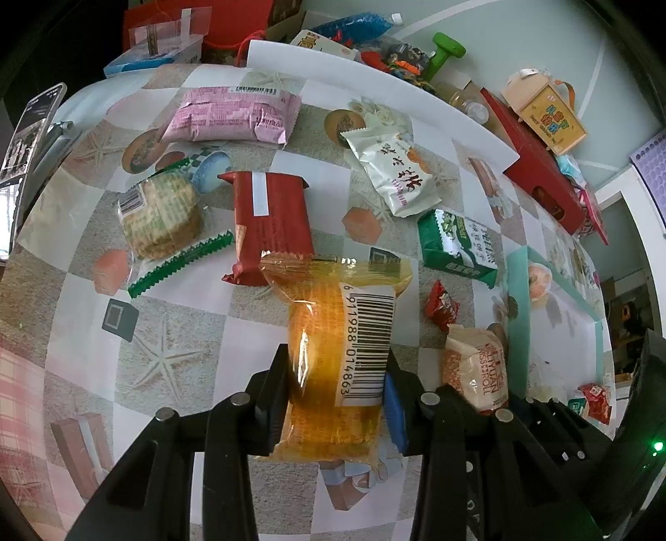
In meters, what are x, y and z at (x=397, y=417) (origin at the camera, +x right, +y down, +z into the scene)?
(0.022, 0.043, 0.075)

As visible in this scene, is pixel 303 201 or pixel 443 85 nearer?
pixel 303 201

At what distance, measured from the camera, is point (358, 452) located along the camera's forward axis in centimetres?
9.5

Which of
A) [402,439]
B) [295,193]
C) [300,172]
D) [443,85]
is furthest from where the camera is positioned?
[443,85]

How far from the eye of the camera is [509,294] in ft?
0.698

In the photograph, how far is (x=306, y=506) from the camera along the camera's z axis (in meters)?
0.110

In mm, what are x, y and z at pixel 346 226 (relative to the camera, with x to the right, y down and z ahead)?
(10, -42, 175)

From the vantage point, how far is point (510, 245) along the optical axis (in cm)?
24.2

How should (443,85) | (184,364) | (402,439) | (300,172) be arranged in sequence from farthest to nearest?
(443,85) → (300,172) → (184,364) → (402,439)

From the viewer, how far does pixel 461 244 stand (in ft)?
0.570

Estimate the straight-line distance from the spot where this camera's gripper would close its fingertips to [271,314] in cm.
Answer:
4.0

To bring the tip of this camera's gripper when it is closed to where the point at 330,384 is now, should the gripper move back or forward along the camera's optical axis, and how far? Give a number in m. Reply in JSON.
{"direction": "back", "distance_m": 0.040}

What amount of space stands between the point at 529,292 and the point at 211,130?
0.999 ft

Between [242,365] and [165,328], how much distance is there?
0.048m

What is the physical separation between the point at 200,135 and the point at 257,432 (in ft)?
0.623

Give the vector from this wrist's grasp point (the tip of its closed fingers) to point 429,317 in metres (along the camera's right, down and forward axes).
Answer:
(0.068, -0.014, 0.038)

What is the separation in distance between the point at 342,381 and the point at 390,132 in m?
0.214

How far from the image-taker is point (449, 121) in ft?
0.856

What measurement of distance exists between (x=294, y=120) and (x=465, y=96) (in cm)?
36.6

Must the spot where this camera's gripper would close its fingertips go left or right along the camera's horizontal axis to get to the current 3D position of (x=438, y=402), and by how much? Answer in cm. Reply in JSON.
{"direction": "right", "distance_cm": 3.6}

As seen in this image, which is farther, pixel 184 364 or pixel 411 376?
pixel 184 364

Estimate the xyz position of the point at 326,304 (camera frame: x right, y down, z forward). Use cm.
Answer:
(-0.2, 0.7, 9.4)

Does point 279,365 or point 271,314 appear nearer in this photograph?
point 279,365

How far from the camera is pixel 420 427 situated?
0.068 metres

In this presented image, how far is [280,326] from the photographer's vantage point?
140 millimetres

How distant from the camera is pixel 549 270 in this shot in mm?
185

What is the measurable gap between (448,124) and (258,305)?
12.78 inches
